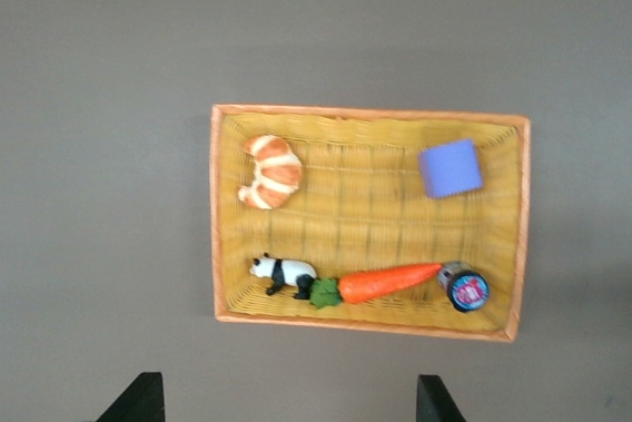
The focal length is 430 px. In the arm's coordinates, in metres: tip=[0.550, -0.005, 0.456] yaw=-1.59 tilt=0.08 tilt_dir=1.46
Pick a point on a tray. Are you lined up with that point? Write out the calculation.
Tray: pixel (225, 222)
Where the gripper would land: (336, 255)
Error right in the image ~ -0.147 m
Error up in the image ~ 0.051 m
Image right, in the arm's axes = (cos(yaw), sin(yaw)) = (cos(-1.59), sin(-1.59)) = (-0.019, -1.000)
Image up, in the arm's axes = (-sin(yaw), cos(yaw)) = (1.000, -0.019)
Move = error right * image right + error up * image up = -0.147 * (-0.019, -1.000) + 0.051 * (1.000, -0.019) = (0.054, 0.146) m
Goal = tip + move = (0.550, -0.005) + (0.054, 0.146) = (0.604, 0.141) m
Distance to move = sqrt(0.054**2 + 0.146**2) = 0.156 m
Lined up (within 0.02 m)? 0.156 >= 0.02, so no
